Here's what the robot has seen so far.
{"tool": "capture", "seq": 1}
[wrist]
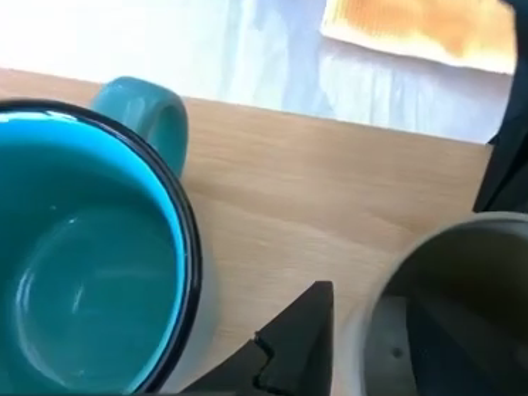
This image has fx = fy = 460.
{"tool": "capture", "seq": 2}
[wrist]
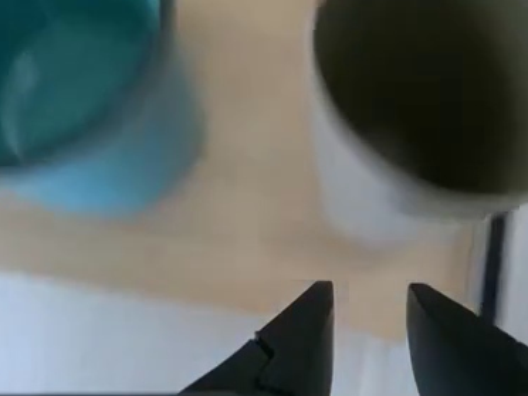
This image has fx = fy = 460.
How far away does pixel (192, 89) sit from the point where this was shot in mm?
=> About 273 millimetres
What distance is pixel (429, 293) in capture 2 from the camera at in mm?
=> About 94 millimetres
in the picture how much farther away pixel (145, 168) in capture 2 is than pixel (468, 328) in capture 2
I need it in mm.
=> About 130 millimetres
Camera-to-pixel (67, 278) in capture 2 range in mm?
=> About 247 millimetres
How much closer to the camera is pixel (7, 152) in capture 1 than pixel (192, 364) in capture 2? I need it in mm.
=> 209 millimetres
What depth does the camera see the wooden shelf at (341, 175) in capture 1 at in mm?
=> About 282 millimetres
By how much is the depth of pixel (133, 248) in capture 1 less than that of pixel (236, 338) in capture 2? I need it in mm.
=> 148 millimetres
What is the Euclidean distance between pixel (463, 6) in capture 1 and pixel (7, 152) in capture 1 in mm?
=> About 420 millimetres
